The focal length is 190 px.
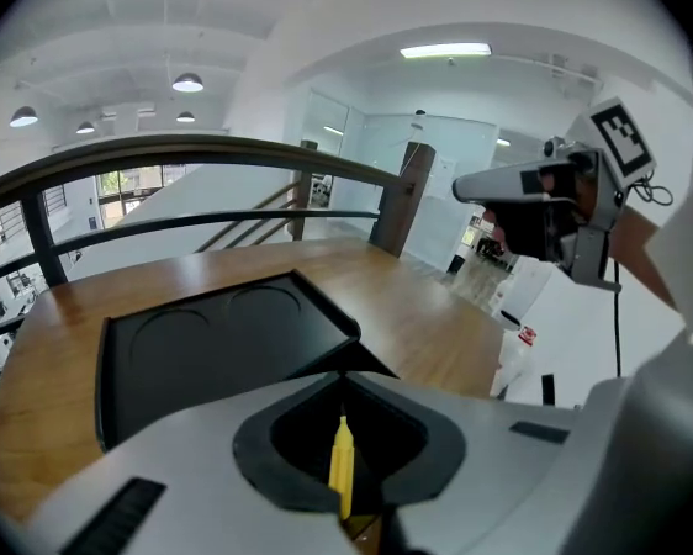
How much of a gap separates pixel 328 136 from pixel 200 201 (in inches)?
117.88

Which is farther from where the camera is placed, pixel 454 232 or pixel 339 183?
pixel 339 183

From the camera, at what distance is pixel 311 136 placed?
317.0 centimetres

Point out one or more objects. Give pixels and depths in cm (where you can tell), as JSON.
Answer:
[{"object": "brown wooden table", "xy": [440, 332], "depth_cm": 33.0}, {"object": "slim yellow screwdriver", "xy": [343, 460]}, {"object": "shallow black plastic box", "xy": [194, 354]}]

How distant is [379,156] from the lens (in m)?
3.411

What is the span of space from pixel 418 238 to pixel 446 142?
174.3cm

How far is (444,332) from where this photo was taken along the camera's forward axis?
333 mm

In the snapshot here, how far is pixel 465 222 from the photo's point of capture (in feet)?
8.587

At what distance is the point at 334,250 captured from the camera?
0.574 m

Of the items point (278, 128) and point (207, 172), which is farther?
point (278, 128)

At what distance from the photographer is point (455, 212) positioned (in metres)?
2.703

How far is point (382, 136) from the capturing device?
3228 mm

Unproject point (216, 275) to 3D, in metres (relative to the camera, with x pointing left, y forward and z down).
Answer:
(0.282, 0.355, -0.004)

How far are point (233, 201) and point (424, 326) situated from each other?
2274 millimetres

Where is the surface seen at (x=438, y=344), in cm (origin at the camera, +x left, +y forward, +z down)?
(-16.3, 30.2, 11.9)

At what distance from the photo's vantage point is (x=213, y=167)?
1541 mm

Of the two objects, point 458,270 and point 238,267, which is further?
point 458,270

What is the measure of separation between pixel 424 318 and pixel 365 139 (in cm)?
441.7
